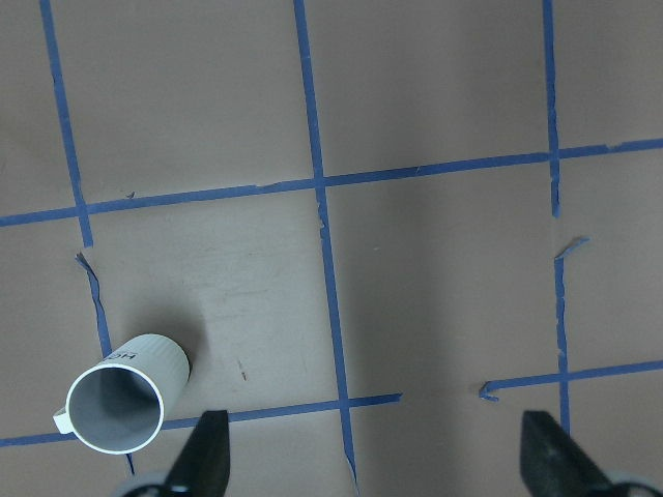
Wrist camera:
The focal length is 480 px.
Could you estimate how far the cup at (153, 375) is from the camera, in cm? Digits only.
41.5
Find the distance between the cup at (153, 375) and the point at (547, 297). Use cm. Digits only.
39.5
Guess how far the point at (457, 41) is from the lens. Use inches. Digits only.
18.3
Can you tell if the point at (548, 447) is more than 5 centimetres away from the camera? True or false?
true
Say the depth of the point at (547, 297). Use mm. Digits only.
505
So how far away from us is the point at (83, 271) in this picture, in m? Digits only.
0.485
